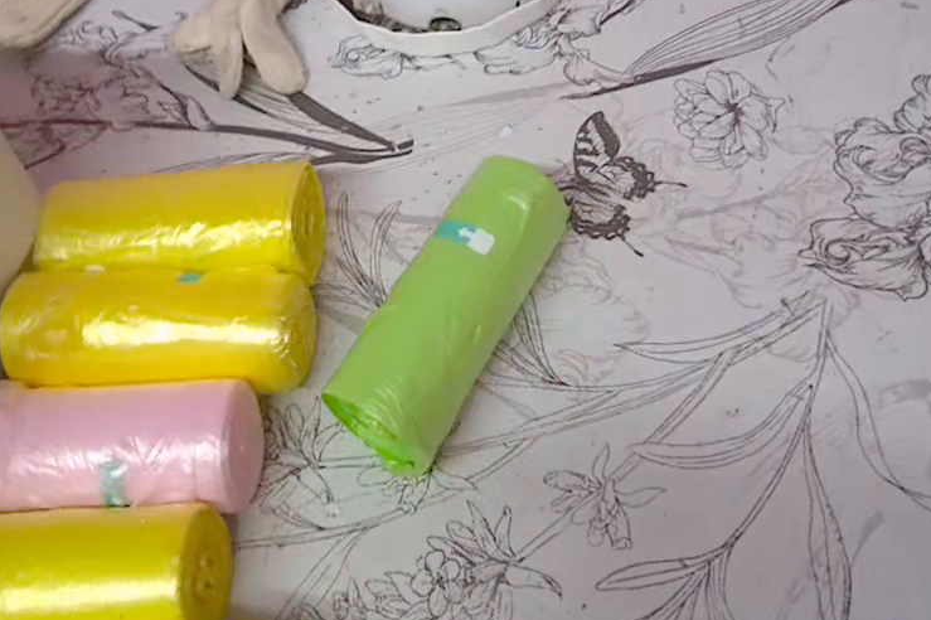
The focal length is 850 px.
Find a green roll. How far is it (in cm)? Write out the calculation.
Position in the image: (425, 347)
Edges: (397, 281), (501, 340)
Apparent span = √((501 − 397)² + (340 − 281)²) = 120 px
True span ≈ 4.9 cm
Depth = focal length × true span ÷ apparent span = 850 × 4.9 ÷ 120 = 34.7 cm
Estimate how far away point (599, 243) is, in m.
0.409
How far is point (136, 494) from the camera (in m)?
0.328
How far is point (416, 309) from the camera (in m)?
0.349
